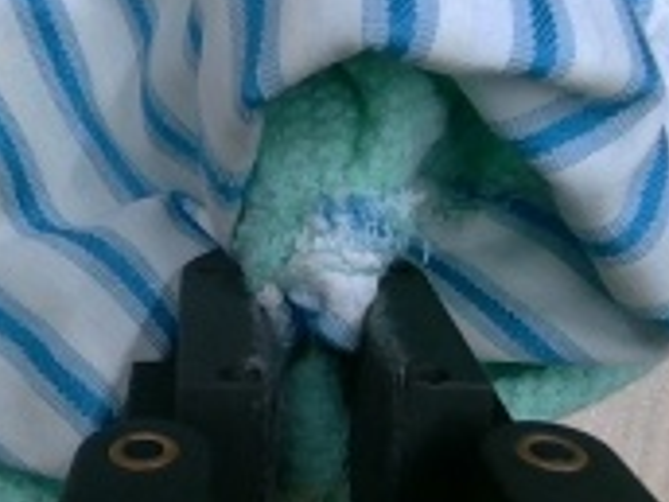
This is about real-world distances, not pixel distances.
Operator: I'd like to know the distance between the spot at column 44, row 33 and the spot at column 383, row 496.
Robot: My estimate is 6.2 cm.
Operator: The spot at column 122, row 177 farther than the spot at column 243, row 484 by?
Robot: 2.3 cm more distance.
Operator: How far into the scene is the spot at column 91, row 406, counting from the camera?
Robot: The spot at column 91, row 406 sits about 8.6 cm away.
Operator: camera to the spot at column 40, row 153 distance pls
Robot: 9.3 cm from the camera.
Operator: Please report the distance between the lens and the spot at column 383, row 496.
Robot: Looks like 7.8 cm.
